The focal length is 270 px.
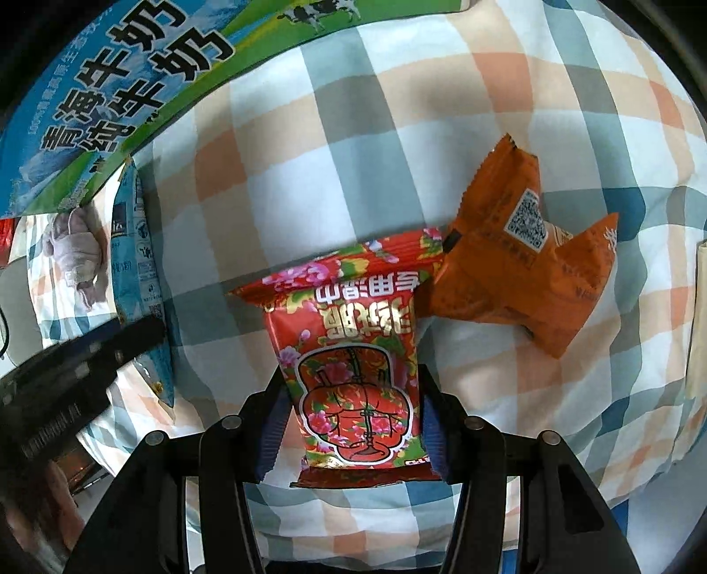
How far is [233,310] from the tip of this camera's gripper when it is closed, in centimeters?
8.0

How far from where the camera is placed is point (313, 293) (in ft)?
0.312

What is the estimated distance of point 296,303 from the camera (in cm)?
9.6

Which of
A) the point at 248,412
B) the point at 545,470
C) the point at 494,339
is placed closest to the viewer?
the point at 545,470

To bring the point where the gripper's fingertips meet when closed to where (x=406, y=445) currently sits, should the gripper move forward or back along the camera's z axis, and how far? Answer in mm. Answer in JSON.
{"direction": "back", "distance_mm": 31}

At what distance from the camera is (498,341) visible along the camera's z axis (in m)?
0.121

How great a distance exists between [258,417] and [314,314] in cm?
4.1

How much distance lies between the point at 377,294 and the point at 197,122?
173 millimetres

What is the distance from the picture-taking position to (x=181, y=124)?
14.1cm

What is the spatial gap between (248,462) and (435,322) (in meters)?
0.100

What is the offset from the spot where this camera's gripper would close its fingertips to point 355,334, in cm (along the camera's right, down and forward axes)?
(0.1, -2.3, -3.4)

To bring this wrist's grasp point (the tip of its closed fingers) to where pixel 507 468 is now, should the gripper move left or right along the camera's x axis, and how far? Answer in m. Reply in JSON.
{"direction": "right", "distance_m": 0.047}

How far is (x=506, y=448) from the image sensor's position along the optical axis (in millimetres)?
64

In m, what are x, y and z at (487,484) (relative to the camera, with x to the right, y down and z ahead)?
(0.034, 0.046, 0.048)

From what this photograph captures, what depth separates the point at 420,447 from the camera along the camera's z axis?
0.098 meters

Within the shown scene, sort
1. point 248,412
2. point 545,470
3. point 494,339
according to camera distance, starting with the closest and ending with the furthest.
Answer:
point 545,470 → point 248,412 → point 494,339

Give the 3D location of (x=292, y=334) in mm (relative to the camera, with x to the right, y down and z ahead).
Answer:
(-21, 14, 98)

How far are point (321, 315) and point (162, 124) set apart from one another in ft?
0.673

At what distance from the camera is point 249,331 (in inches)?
6.06

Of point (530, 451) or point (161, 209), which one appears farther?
point (161, 209)

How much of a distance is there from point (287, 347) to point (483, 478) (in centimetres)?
8.0

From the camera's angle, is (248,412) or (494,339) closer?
(248,412)

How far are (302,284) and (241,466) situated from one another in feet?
0.211

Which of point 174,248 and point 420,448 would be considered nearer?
point 420,448

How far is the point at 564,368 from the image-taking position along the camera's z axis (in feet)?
0.374

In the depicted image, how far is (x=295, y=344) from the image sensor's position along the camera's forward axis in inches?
3.89

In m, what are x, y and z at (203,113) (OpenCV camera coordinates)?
(-0.102, -0.128, 0.136)
